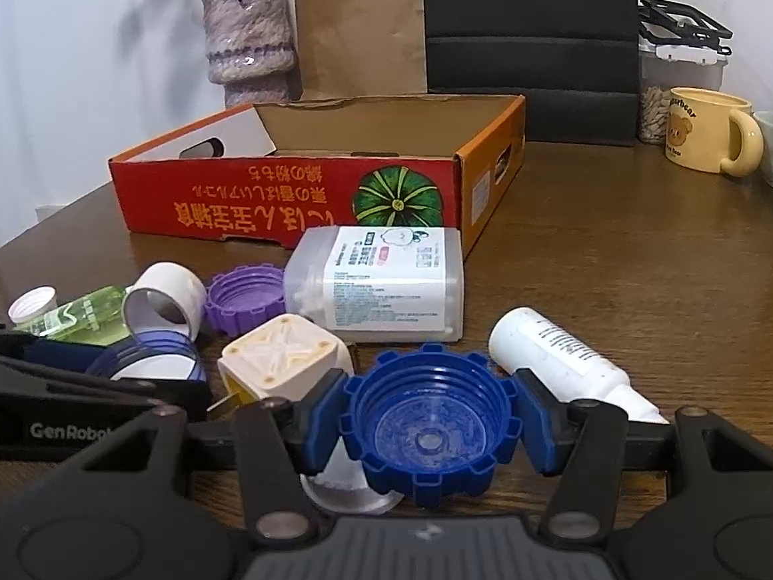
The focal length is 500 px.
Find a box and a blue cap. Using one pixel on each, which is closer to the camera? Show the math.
Box: pixel (268, 171), depth ≈ 31.3 cm
Blue cap: pixel (430, 423), depth ≈ 13.2 cm
Depths: 13.2 < 31.3
Closer to the camera: blue cap
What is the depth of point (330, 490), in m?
0.148
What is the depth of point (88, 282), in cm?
32.3
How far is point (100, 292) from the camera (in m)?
0.241
